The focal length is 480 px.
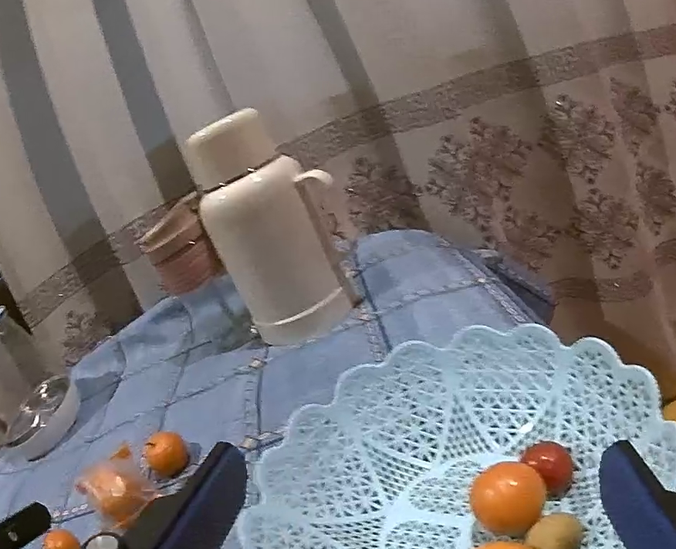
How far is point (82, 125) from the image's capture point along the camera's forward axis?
2.025 ft

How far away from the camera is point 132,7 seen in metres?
0.575

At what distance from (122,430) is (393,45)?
0.613 m

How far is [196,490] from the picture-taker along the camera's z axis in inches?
3.66

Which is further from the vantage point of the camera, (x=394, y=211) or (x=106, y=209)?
(x=394, y=211)

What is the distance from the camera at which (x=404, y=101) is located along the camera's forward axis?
0.650 metres

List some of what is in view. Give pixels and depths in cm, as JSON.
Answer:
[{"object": "lacy blue basket", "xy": [347, 508], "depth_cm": 25.3}, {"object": "white thermos", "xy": [270, 245], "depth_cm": 48.2}, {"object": "pale blue lattice basket", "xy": [347, 454], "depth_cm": 27.8}]

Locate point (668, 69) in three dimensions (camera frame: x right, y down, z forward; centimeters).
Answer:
(55.6, -38.2, 62.9)

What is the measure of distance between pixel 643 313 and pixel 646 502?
2.814 feet

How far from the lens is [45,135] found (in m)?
0.655

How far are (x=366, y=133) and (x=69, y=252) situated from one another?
0.529 m

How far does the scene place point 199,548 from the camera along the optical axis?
86 millimetres

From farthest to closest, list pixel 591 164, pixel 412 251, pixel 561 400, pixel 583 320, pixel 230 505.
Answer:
pixel 583 320 → pixel 591 164 → pixel 412 251 → pixel 561 400 → pixel 230 505

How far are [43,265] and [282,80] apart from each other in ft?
1.596

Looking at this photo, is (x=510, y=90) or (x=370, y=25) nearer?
(x=370, y=25)

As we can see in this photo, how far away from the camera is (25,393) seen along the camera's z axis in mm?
608

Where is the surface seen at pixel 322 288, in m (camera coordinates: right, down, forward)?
(-0.017, 0.015, 0.508)

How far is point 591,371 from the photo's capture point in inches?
8.99
